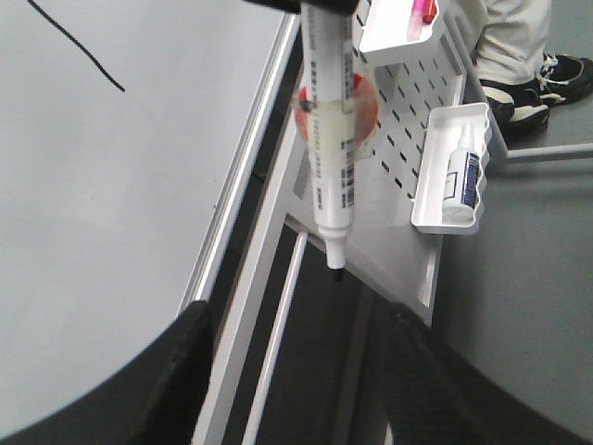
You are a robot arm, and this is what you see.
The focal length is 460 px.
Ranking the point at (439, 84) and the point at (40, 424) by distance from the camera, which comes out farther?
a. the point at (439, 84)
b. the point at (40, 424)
a
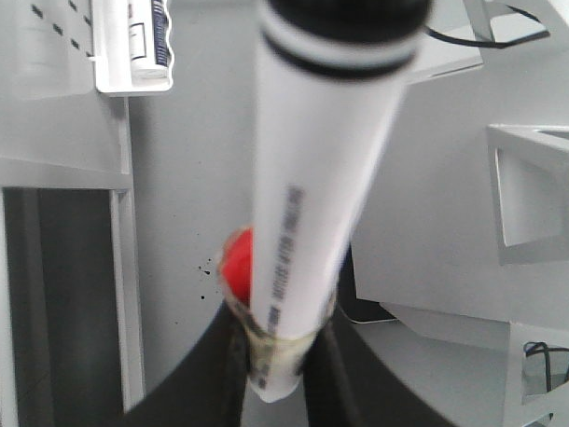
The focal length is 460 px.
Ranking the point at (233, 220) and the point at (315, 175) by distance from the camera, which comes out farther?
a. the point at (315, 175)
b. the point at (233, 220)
b
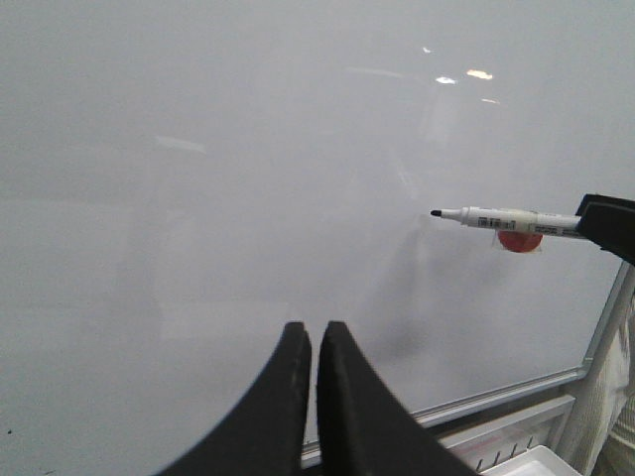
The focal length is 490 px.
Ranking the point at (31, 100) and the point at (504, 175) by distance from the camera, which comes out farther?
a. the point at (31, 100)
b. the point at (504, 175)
b
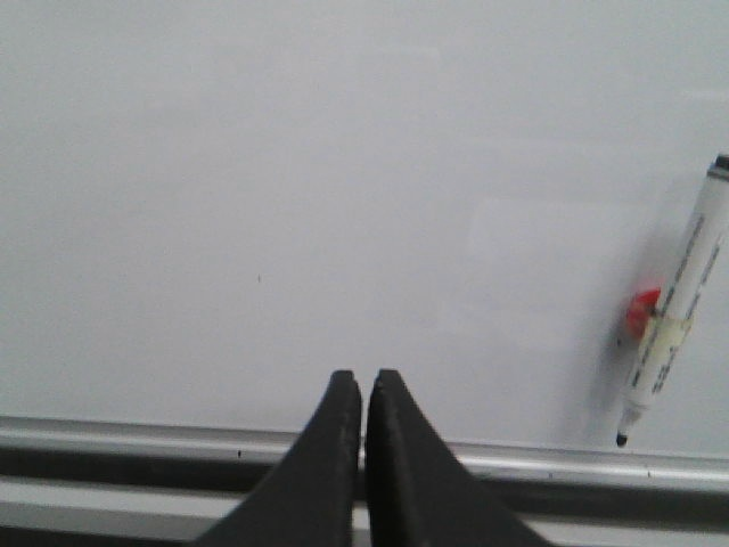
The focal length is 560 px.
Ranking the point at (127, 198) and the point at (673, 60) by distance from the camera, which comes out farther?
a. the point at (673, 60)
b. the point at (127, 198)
b
